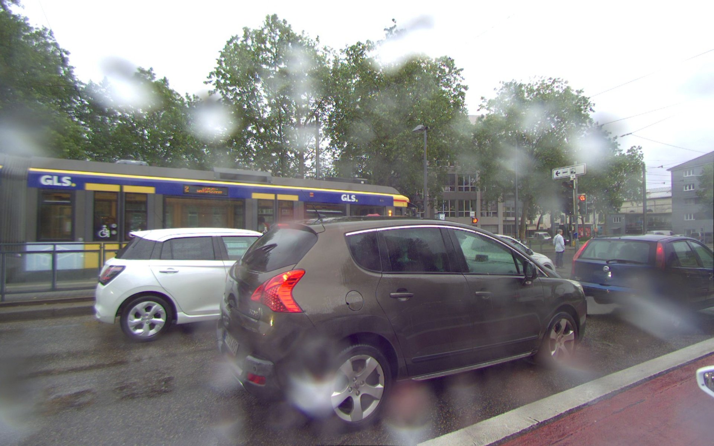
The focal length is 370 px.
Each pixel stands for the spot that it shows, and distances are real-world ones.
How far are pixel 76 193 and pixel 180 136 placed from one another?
3840 cm

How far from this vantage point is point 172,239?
5.22 m

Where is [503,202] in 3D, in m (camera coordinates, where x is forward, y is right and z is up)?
(61.28, 24.11, 3.80)

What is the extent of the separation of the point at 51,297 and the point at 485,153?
4391 centimetres

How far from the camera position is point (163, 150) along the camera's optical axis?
1763 inches

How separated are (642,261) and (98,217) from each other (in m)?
11.9

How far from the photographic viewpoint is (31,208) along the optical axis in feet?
28.9

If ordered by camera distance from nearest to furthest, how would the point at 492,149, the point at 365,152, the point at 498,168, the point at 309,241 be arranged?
the point at 309,241
the point at 365,152
the point at 498,168
the point at 492,149

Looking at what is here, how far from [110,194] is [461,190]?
5561 centimetres

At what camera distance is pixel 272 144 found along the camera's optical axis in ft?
104

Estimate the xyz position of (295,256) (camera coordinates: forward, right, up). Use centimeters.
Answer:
(264, -46, -22)

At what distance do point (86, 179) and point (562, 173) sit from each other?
1750 centimetres

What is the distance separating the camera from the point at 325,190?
42.3 feet

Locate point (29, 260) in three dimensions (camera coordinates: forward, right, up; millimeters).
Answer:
(8772, -7905, -800)

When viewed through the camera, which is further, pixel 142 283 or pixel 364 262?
pixel 142 283

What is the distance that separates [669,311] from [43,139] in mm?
33548

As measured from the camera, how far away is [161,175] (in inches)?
404

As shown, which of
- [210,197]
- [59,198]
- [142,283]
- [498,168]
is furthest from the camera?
[498,168]

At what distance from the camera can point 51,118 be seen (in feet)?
85.9

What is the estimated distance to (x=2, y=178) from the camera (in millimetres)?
8621

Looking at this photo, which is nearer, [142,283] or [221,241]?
[142,283]

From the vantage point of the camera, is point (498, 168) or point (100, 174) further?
point (498, 168)

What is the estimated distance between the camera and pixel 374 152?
112ft
